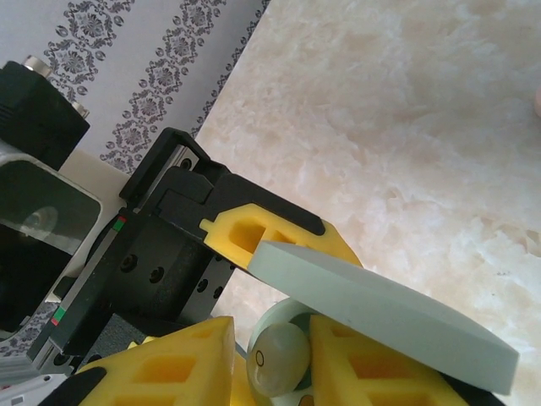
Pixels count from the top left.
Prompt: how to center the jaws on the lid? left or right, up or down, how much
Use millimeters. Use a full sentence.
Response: For the TCP to aim directly at the lid, the required in-plane correction is 20 millimetres to the right and 31 millimetres up.

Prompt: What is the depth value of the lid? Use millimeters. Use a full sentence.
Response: The lid sits 57 millimetres from the camera.

